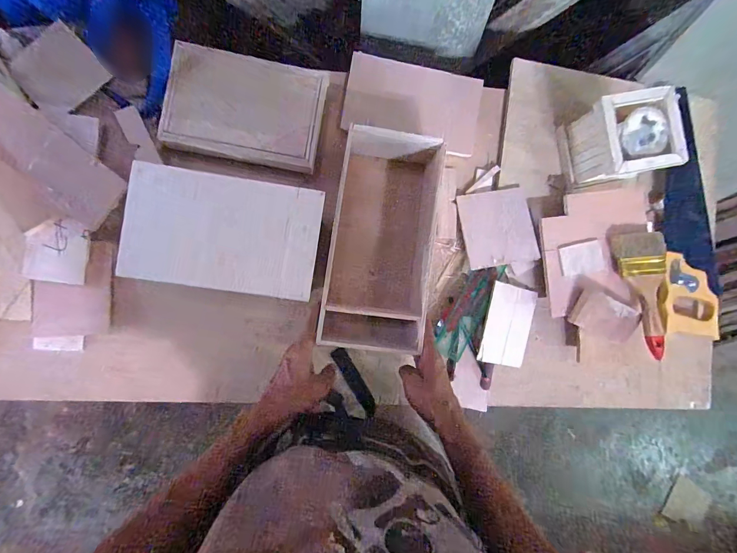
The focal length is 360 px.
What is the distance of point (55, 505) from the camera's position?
49.16 inches

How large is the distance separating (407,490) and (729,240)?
141.6 cm

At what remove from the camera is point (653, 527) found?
58.48 inches

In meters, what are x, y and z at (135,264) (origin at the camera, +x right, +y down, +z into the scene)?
(-0.268, -0.014, 0.412)

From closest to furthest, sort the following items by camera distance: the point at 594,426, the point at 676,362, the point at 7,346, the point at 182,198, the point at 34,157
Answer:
the point at 182,198 → the point at 34,157 → the point at 7,346 → the point at 676,362 → the point at 594,426

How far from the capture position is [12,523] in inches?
47.59

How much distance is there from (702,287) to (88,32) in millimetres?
1042

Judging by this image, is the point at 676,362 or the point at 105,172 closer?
the point at 105,172

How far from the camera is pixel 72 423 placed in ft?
4.17

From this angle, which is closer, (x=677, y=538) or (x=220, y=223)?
(x=220, y=223)

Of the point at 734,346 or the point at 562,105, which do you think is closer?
the point at 562,105

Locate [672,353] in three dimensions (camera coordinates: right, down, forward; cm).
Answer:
(51.7, 13.2, 60.9)

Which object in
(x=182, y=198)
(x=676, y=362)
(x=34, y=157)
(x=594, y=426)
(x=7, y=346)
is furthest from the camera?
(x=594, y=426)

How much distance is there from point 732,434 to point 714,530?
0.40 metres

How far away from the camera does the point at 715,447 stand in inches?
60.15

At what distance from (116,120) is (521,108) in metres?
0.62

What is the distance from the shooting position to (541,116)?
1.996 feet

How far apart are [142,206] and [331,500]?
1.212ft

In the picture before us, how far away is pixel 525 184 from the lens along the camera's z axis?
588 mm

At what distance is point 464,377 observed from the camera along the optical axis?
56.6cm

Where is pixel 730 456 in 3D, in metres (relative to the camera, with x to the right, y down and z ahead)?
(1.555, 0.774, 1.539)

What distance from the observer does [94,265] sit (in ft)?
1.69

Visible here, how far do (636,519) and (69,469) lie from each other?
2190 mm
